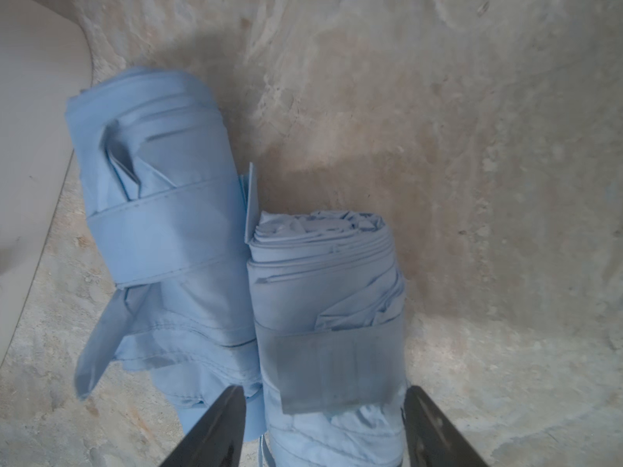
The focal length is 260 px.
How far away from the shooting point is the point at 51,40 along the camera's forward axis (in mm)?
133

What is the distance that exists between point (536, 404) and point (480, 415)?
0.083 feet

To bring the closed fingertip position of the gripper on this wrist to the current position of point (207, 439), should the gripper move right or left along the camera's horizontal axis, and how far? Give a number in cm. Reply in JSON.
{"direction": "left", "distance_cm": 3.1}

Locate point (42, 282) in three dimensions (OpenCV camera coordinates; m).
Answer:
(-0.190, 0.032, 0.191)

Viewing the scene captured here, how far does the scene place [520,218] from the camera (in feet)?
0.35

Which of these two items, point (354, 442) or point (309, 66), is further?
point (309, 66)

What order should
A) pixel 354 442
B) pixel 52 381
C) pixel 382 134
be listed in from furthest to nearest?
pixel 52 381 → pixel 382 134 → pixel 354 442

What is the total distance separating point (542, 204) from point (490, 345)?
63mm

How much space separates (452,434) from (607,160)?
11.1 cm

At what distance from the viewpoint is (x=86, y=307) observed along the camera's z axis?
18.5 cm

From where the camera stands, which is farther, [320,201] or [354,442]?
[320,201]

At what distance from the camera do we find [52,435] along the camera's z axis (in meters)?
0.22

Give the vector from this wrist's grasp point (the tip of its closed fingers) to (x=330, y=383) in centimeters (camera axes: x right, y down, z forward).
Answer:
(0.3, -0.4, 0.0)

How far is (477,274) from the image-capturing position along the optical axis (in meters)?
0.11

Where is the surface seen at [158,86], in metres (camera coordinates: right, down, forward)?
(-0.056, -0.050, 0.101)

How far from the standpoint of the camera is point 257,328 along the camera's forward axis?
10.3cm

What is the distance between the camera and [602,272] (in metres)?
0.10

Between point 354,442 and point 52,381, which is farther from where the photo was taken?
point 52,381

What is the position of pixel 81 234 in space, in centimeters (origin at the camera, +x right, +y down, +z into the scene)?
(-14.7, 0.1, 17.4)

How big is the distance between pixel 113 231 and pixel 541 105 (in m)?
0.17

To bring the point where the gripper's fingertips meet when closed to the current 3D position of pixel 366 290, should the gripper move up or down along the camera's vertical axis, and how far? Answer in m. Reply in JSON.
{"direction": "up", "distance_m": 0.035}

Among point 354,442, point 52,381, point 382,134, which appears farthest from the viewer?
point 52,381

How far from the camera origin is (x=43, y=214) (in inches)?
6.63

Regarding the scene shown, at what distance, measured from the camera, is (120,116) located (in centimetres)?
10.2

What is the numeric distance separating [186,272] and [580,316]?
167 millimetres

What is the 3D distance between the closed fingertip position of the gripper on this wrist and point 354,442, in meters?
0.02
